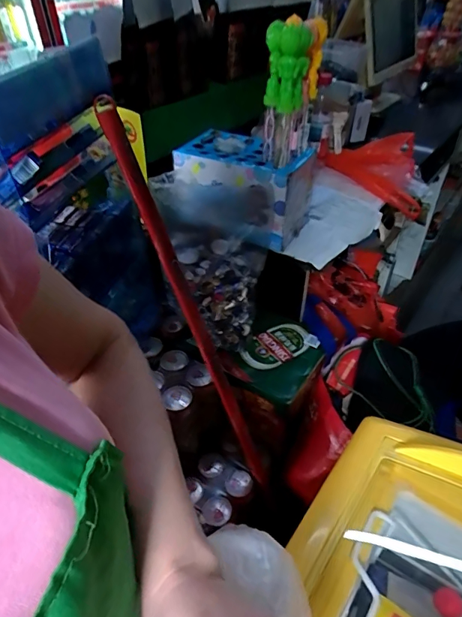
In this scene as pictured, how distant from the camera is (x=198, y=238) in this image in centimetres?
80.9

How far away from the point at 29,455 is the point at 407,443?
47.2 centimetres

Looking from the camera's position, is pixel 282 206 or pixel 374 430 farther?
pixel 282 206

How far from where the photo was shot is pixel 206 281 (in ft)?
2.53

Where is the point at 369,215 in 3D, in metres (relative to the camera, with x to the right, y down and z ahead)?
(0.306, -0.206, 0.934)

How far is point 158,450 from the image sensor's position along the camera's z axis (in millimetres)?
311

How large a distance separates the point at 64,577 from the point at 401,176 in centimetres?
107.4

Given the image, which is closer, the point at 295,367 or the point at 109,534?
the point at 109,534

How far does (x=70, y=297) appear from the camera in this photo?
1.113 ft

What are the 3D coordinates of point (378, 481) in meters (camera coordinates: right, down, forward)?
(0.178, 0.208, 0.509)

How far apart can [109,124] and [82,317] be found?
0.763 feet

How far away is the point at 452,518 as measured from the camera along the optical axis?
50.5 cm

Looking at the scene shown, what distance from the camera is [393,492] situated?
51.4cm

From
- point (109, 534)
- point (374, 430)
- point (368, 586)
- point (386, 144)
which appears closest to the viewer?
point (109, 534)

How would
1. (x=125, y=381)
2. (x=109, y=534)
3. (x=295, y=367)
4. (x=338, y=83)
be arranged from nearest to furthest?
(x=109, y=534) < (x=125, y=381) < (x=295, y=367) < (x=338, y=83)

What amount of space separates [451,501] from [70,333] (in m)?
0.47

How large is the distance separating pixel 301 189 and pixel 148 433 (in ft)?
2.02

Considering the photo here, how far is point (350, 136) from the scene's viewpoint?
123.4cm

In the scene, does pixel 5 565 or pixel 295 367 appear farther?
pixel 295 367

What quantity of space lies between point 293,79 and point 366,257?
28.99 inches

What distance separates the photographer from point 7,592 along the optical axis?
6.63 inches

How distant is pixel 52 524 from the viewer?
0.19 m

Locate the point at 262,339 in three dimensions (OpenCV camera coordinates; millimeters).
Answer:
(65, 64, 862)
